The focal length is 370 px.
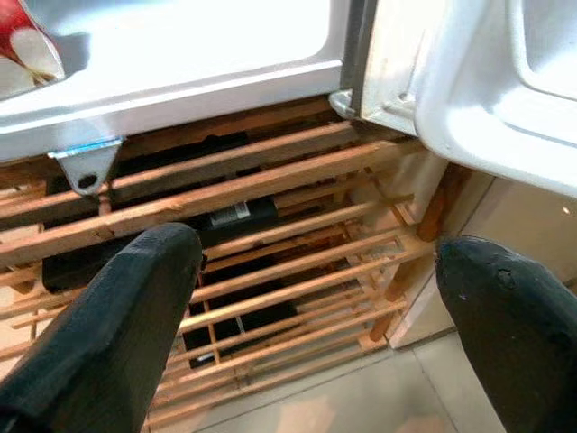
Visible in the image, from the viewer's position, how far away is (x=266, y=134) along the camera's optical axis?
0.270 meters

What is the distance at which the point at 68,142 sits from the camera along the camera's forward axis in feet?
0.735

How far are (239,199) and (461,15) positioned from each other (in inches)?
6.14

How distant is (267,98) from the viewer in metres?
0.240

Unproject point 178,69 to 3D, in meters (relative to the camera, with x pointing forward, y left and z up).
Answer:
(0.227, 0.069, 0.089)

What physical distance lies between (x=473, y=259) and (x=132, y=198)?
0.679 ft

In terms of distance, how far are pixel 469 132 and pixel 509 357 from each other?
0.113m

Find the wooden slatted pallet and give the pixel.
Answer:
(270,244)

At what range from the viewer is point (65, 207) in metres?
0.225

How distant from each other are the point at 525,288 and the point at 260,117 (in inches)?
8.32

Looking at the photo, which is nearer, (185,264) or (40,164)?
(185,264)

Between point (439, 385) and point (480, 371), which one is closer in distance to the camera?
point (480, 371)

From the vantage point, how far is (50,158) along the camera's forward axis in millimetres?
234

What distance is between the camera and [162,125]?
0.233 m

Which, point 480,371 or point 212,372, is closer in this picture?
point 480,371

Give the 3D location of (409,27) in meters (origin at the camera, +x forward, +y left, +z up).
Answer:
(0.178, -0.059, 0.090)

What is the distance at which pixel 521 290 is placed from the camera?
2.69 inches

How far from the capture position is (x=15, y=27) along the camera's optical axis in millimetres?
196
